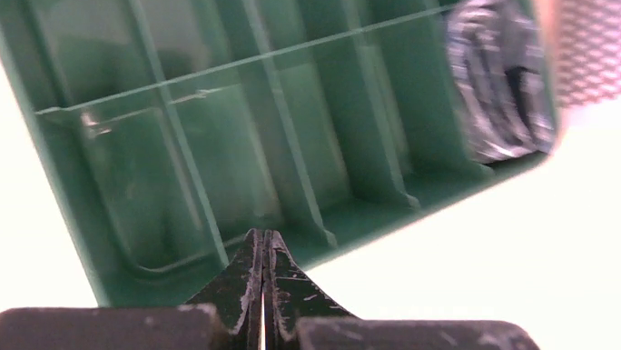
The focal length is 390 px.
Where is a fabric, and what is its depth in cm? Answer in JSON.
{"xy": [493, 45], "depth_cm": 24.8}
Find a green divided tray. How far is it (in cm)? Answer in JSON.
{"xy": [236, 96], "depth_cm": 28.1}
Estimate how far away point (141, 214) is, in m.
0.265
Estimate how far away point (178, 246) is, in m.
0.273
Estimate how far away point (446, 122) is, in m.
0.258
